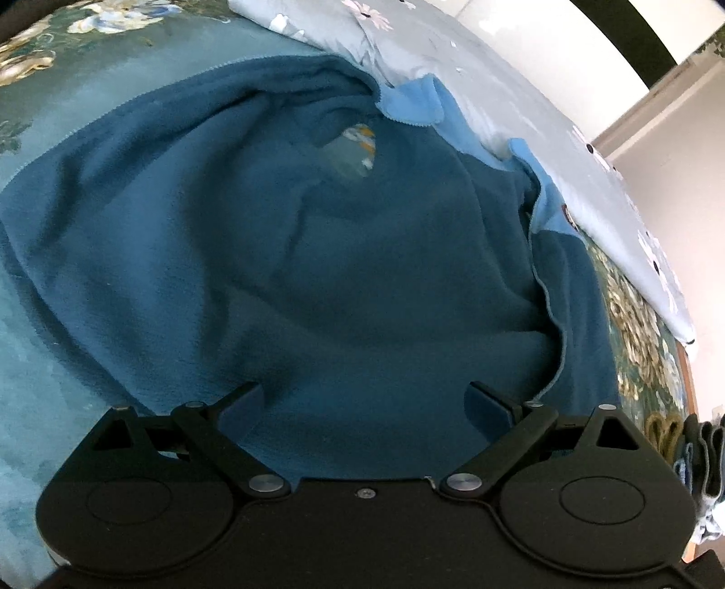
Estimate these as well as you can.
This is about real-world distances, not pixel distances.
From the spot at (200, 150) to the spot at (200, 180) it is 2.5 cm.
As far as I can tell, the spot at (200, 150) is 18.7 cm from the camera.
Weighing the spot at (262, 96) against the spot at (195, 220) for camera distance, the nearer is the spot at (195, 220).
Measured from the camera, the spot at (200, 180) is 18.2 cm away.
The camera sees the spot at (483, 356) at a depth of 22.5 cm.
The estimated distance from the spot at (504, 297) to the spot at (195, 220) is 23.7 cm.
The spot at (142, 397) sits 12.6 cm from the camera.
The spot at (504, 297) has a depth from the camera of 26.8 cm.
